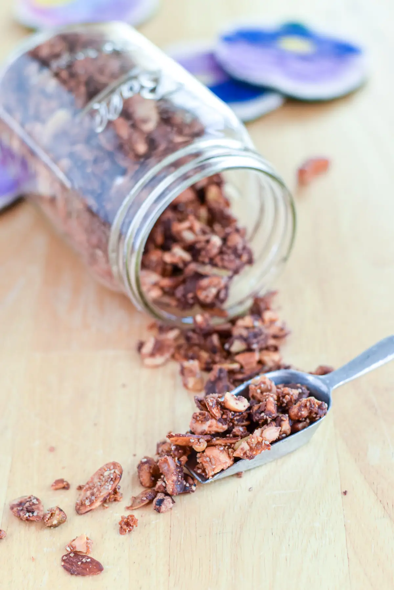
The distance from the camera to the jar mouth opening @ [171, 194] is 38.5 cm.
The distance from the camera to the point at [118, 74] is 41.9 cm.
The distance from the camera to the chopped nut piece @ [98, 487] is 36.2 cm.
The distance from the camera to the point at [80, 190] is 40.9 cm.
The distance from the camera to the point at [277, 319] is 42.0 cm.
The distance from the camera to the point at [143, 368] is 41.1 cm.
